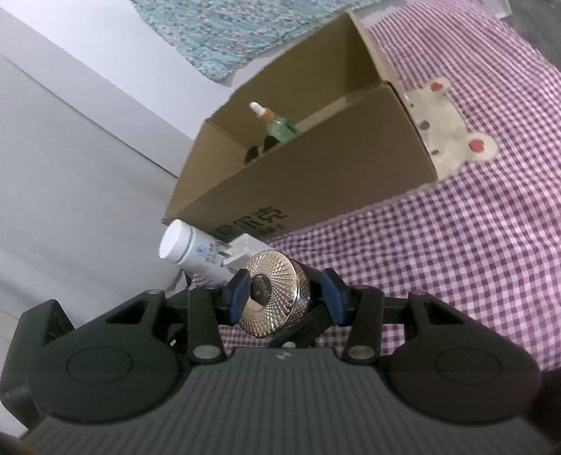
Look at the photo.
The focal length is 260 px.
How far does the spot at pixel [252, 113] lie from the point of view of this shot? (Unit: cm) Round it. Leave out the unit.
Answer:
45
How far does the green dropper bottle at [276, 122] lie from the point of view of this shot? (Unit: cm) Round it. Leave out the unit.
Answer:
37
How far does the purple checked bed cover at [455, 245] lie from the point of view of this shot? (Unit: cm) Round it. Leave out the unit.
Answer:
18
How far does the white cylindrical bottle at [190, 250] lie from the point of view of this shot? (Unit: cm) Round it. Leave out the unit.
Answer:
30
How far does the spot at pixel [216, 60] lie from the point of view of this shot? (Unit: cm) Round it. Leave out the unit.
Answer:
131
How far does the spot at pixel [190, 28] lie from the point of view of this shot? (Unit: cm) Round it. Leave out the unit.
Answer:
113
